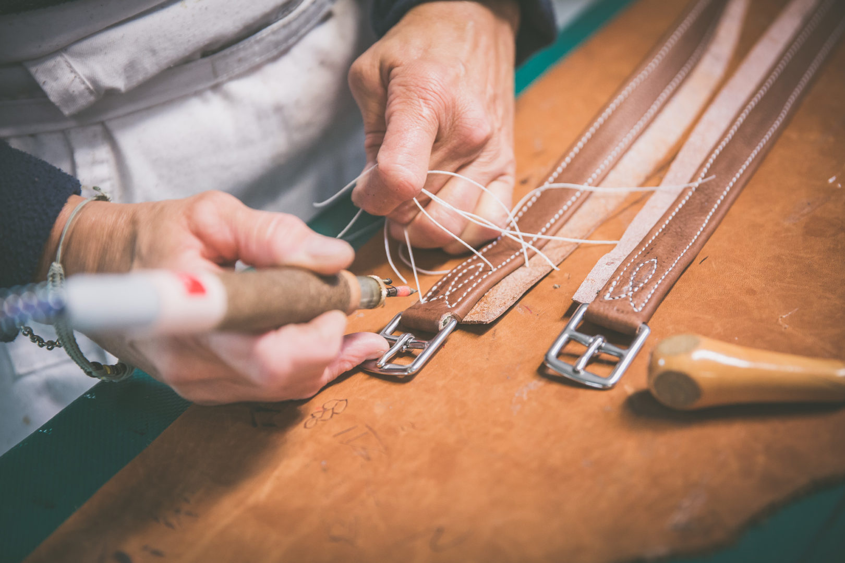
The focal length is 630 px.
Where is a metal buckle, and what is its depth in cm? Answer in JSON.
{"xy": [592, 352], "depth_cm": 26.8}
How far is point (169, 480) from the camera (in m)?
0.260
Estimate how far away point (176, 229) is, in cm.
24.3
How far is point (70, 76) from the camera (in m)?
0.315
